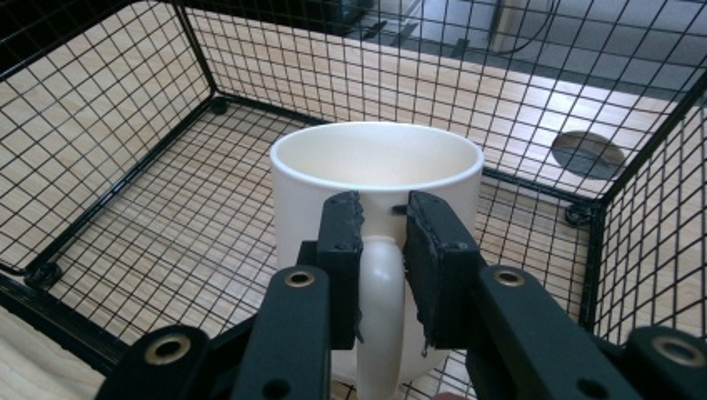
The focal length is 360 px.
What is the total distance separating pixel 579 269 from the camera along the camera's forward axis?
8.27 inches

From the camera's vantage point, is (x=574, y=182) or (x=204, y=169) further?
(x=204, y=169)

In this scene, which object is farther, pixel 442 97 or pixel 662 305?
pixel 442 97

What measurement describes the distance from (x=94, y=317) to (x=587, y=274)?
0.946ft

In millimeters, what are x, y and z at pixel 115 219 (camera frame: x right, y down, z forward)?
(-168, 14, 256)

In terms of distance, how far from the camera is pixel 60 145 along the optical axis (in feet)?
1.02

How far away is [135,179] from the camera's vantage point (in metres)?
0.28

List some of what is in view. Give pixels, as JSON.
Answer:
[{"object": "white mug", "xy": [376, 192]}]

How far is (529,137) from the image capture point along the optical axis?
0.28m

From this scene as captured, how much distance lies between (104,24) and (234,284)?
0.42 metres

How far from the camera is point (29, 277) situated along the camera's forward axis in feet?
0.74

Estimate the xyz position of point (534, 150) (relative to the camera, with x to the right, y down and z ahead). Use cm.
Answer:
(13.5, -3.6, 26.8)

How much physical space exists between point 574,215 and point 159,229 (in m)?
0.28

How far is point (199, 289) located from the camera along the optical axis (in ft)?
0.72

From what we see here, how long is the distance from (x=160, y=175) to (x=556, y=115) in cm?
31.4

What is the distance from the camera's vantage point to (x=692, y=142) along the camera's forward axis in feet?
0.85

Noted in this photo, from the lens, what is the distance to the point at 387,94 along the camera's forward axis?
1.053 ft
